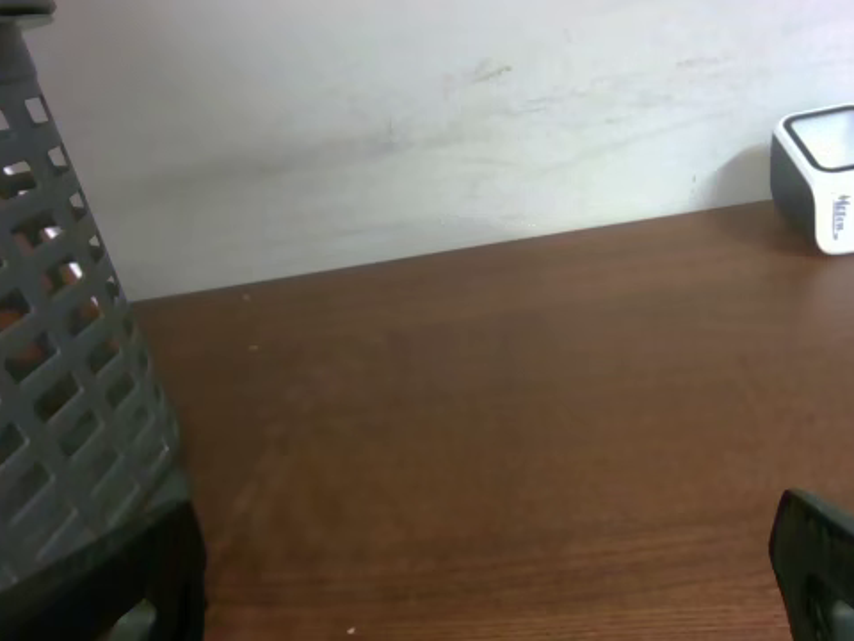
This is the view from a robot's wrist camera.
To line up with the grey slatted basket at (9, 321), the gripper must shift left.
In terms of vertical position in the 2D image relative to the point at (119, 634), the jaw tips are further up.
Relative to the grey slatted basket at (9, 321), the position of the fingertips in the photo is lower.
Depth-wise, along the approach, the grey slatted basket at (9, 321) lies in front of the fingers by 16 centimetres.
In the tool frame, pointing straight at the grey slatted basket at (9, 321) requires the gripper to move down.
